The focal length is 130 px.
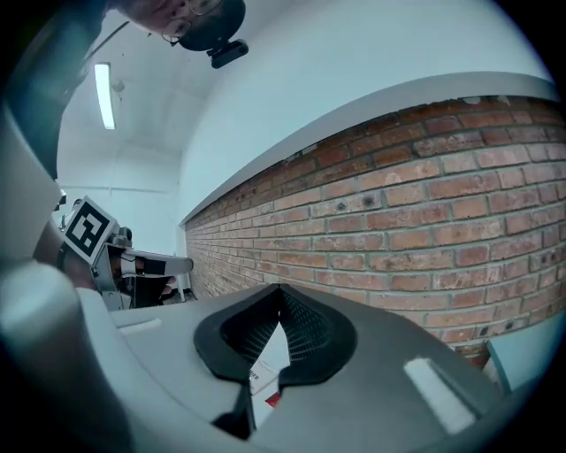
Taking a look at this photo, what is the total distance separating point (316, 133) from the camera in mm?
356

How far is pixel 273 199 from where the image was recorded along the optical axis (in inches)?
24.01

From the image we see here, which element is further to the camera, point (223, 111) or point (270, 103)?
point (223, 111)

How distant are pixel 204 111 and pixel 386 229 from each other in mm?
2164

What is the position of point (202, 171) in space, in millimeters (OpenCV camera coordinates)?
(-661, -423, 984)

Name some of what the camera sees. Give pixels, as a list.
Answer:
- white packet (259, 374)

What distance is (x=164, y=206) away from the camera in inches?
86.03

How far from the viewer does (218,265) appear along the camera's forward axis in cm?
107.3

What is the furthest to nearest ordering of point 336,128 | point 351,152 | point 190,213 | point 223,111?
point 190,213 → point 223,111 → point 351,152 → point 336,128

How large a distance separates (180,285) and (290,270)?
2.564 metres

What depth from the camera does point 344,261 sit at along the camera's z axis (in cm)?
38.9

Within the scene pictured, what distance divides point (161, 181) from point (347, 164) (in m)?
3.395

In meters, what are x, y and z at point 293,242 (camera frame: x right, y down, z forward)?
(0.047, 0.086, 0.530)

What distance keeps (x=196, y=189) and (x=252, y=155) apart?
92.0cm

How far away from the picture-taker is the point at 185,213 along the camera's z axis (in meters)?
1.578

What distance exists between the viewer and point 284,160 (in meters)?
0.564

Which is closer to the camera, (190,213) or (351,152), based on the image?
(351,152)

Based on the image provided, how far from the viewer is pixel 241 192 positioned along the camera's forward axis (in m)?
0.802
